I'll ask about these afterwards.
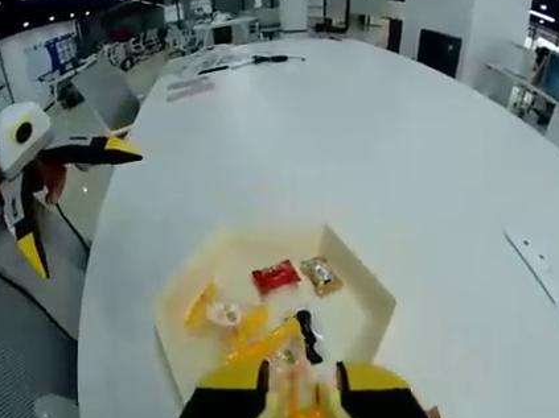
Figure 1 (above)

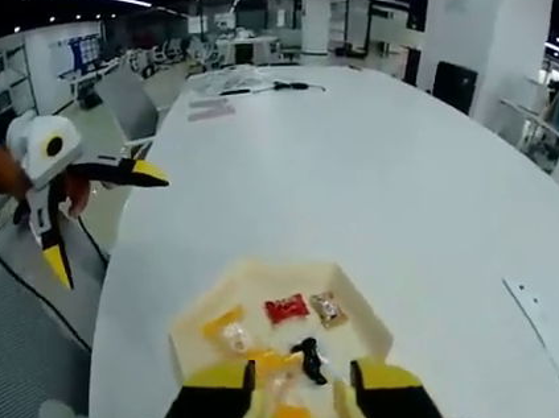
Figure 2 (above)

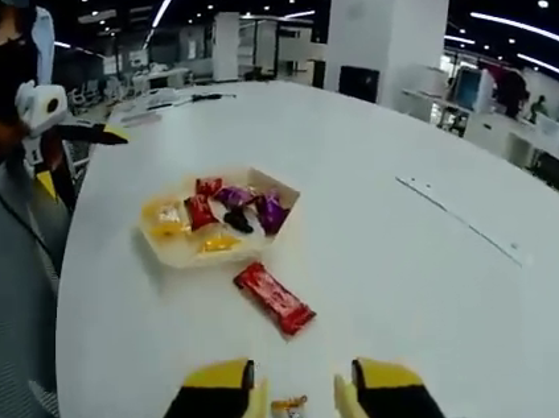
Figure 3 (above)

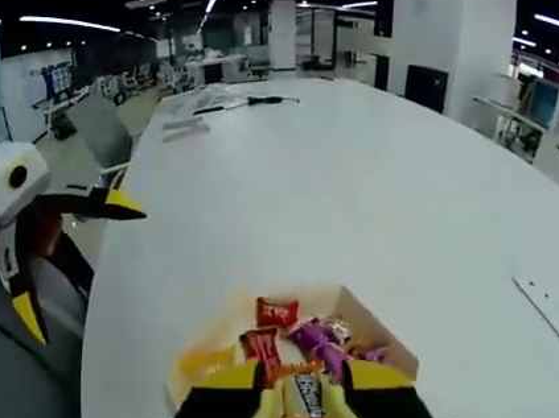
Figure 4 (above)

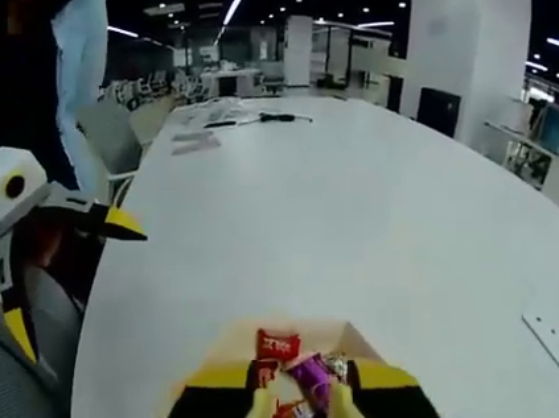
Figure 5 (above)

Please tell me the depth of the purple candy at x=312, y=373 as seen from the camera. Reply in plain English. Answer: From the lens, the purple candy at x=312, y=373 is about 20.7 cm away.
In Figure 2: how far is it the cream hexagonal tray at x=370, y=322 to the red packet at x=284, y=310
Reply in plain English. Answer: Taking depth into account, the cream hexagonal tray at x=370, y=322 and the red packet at x=284, y=310 are 9.1 cm apart.
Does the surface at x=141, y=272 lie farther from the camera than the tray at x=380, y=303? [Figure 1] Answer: yes
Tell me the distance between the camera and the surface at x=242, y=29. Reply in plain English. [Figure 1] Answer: Relative to the camera, the surface at x=242, y=29 sits at a depth of 445.4 cm.
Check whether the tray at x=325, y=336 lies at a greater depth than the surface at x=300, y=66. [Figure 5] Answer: no
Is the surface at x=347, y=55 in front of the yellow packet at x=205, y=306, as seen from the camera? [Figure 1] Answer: no
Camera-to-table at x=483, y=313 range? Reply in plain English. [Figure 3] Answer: The table at x=483, y=313 lies at roughly 22.7 cm from the camera.
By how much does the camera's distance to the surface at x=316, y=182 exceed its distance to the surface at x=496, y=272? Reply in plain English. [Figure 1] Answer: The extra depth of the surface at x=316, y=182 over the surface at x=496, y=272 is 13.9 cm.
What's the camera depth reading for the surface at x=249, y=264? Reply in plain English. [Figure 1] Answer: The surface at x=249, y=264 sits 29.1 cm from the camera.
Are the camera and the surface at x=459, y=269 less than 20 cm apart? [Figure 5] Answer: no
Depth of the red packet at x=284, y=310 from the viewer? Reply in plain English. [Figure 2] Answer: From the lens, the red packet at x=284, y=310 is about 27.8 cm away.
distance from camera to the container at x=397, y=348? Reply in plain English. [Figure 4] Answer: Measured from the camera, the container at x=397, y=348 is 20.6 cm away.
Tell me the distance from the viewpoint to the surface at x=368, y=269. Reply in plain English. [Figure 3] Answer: Relative to the camera, the surface at x=368, y=269 sits at a depth of 29.2 cm.
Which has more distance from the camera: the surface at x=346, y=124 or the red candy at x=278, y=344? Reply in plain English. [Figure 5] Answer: Comparing how far the red candy at x=278, y=344 and the surface at x=346, y=124 are from the camera, the farther is the surface at x=346, y=124.
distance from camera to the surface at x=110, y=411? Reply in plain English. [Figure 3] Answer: Measured from the camera, the surface at x=110, y=411 is 14.7 cm away.
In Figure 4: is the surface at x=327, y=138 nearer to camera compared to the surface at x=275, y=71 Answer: yes
